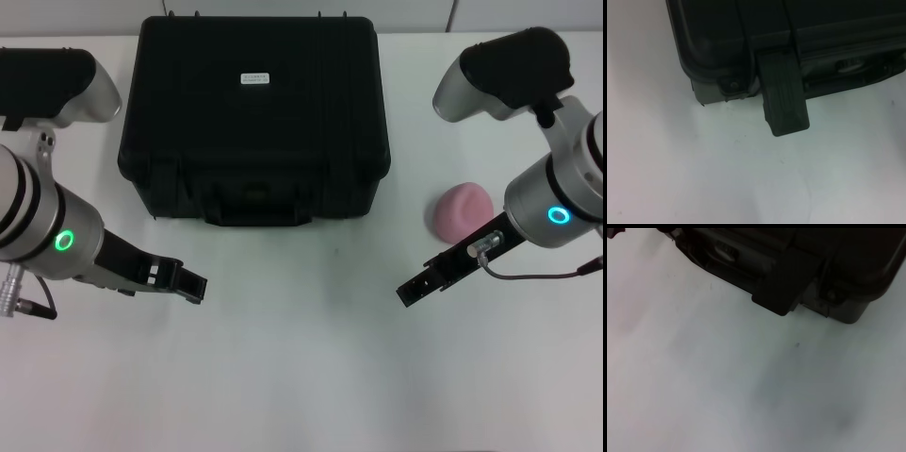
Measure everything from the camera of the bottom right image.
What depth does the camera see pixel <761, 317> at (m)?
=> Maybe 0.296 m.
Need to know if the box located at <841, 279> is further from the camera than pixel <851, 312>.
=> no
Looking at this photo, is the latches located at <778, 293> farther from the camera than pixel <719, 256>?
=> no
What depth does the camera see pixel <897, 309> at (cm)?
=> It's about 28.1 cm away.
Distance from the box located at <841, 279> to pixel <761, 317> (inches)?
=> 4.6 in
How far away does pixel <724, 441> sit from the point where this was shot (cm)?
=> About 28.7 cm.
